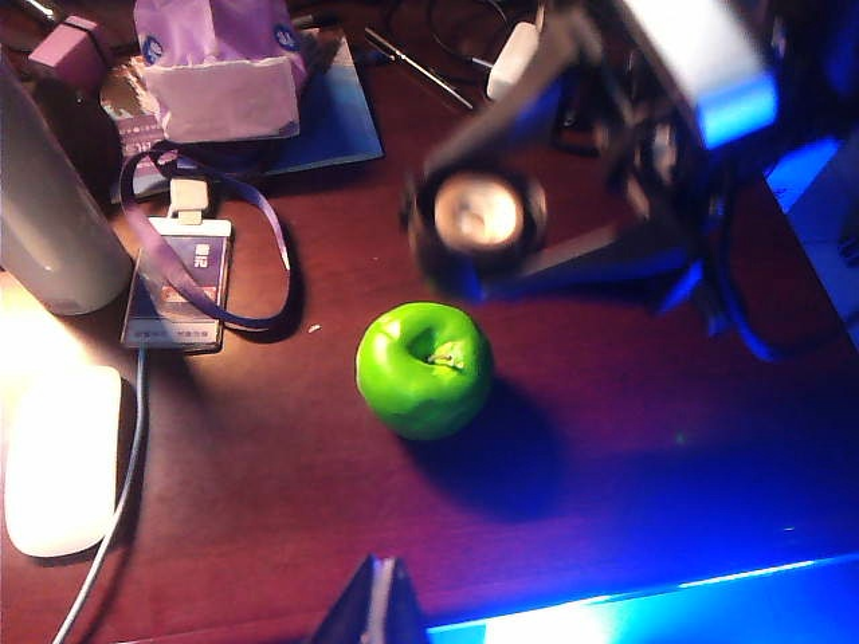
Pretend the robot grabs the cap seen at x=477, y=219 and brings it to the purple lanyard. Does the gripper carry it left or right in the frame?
left
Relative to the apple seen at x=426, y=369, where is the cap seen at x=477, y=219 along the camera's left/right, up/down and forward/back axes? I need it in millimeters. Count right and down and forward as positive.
[24, -72, -58]
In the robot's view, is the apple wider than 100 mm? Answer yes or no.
no
